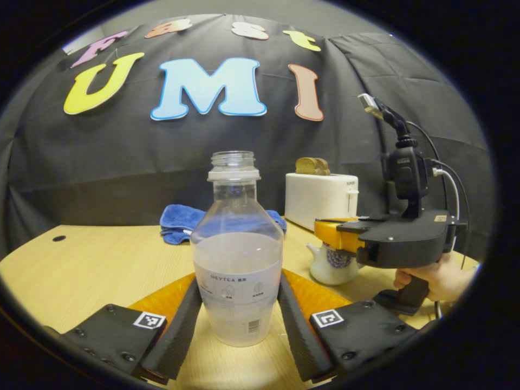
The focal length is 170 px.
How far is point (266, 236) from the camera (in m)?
0.098
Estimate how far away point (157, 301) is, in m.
0.086
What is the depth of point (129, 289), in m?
0.210
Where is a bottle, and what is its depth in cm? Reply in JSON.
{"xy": [237, 260], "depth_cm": 9.2}
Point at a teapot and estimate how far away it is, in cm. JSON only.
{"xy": [333, 265], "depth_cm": 20.5}
